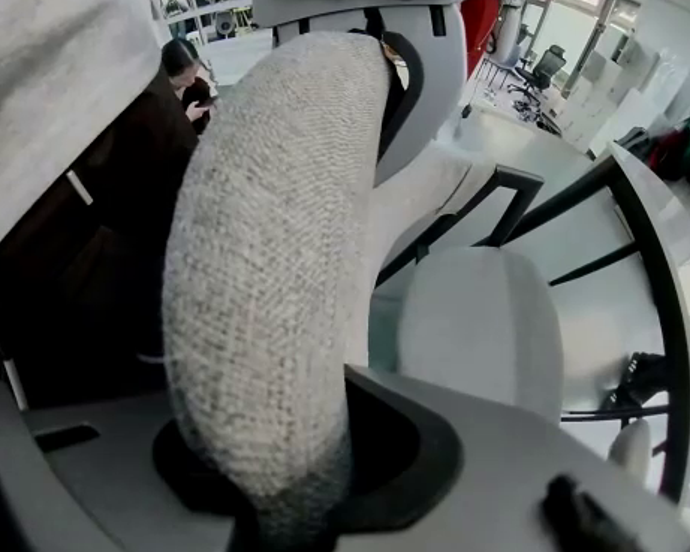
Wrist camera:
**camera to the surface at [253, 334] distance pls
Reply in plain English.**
Estimated at 9.9 centimeters.

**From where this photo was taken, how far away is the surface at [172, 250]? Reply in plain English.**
About 9.2 centimeters.

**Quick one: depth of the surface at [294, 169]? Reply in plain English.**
Maybe 10.2 centimeters.

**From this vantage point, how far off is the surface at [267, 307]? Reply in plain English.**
Estimated at 10.2 centimeters.

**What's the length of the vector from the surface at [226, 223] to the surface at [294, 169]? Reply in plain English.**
I'd say 4.3 centimeters.

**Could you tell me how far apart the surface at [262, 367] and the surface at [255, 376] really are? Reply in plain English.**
Looks like 0.6 centimeters.

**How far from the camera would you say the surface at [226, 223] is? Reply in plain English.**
Around 9.5 centimeters.

